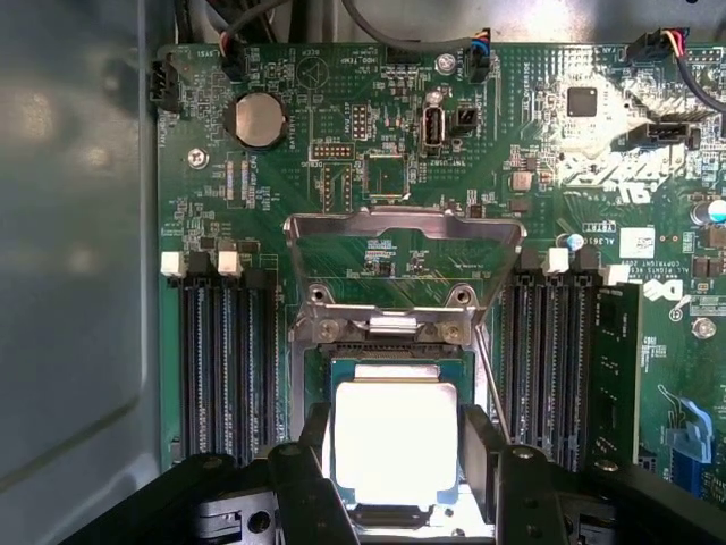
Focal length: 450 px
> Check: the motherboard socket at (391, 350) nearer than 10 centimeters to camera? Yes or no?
no
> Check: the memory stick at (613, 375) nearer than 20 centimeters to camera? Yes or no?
yes
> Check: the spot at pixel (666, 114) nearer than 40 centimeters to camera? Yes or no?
yes
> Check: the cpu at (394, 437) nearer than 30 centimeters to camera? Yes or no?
yes
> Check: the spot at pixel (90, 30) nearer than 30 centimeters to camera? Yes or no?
yes
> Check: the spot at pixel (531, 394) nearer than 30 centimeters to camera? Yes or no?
yes
